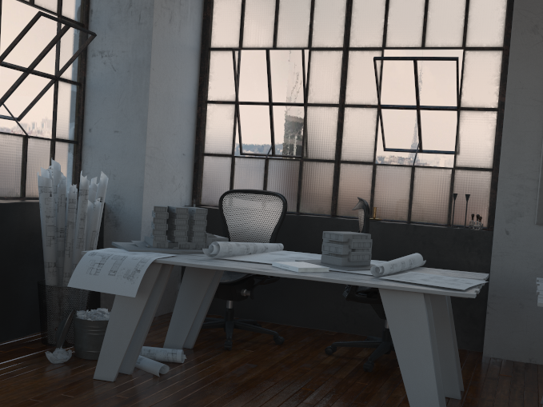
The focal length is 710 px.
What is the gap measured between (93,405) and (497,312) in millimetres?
2961

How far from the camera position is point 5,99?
5.08 metres

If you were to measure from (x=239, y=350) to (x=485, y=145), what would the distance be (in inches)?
94.6

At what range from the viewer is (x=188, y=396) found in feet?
12.0

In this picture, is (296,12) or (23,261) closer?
(23,261)

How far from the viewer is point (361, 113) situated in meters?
5.69

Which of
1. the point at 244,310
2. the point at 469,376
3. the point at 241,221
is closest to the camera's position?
the point at 469,376

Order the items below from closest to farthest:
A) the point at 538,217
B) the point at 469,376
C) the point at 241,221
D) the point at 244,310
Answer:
the point at 469,376 → the point at 538,217 → the point at 241,221 → the point at 244,310

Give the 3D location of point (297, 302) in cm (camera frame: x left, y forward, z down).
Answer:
(-21, 570, 80)

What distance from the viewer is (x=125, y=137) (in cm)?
546

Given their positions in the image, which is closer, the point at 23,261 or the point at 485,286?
the point at 23,261

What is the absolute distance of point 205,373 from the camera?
162 inches

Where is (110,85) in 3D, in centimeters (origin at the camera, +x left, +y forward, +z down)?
(124, 550, -90)

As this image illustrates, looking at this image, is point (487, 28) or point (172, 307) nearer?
point (487, 28)

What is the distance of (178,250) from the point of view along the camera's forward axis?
4.04 m

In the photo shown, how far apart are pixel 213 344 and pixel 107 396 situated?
1384 mm

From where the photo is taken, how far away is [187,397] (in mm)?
3623

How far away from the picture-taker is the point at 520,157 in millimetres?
4971

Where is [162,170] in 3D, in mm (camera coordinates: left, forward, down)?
(865, 5662, -259)

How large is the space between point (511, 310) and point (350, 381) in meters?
1.53

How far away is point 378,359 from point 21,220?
2.53 metres

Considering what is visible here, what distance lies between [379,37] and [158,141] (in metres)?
1.92

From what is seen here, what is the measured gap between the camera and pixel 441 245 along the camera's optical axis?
531 cm
